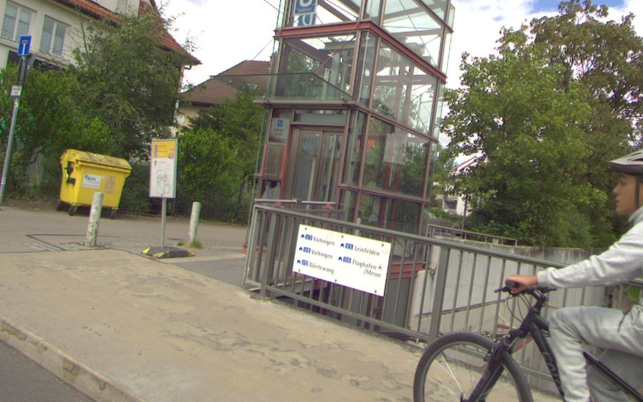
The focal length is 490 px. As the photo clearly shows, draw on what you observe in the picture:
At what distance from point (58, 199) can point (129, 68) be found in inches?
155

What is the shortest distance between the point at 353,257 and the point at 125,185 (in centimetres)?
915

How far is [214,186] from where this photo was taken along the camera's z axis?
15.9 meters

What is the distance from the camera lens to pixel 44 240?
783cm

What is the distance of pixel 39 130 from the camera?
39.6 feet

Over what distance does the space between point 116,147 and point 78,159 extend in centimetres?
300

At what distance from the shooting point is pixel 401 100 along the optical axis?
8.28 meters

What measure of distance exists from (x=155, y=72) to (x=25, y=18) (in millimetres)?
9170

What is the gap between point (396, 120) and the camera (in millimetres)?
8216

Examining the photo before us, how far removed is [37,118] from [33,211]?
2.13m

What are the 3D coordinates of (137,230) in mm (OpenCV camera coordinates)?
(-3886, 595, 10884)

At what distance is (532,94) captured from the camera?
15.6 m

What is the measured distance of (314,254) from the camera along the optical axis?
17.0 ft

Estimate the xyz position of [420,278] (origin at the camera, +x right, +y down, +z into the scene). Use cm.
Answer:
(190, 141, 928)

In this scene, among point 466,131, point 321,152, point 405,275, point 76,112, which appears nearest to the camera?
point 321,152

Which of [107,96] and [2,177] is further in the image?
[107,96]

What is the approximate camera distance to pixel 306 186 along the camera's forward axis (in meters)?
8.69

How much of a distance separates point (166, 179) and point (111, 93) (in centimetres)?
884

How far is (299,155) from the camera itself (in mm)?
7983

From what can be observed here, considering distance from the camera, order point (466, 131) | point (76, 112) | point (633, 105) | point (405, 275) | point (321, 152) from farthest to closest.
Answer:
point (633, 105) → point (466, 131) → point (76, 112) → point (405, 275) → point (321, 152)

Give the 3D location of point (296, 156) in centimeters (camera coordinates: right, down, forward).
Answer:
(-38, -70, 800)

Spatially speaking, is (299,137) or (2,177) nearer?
(299,137)

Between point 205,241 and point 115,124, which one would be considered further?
point 115,124
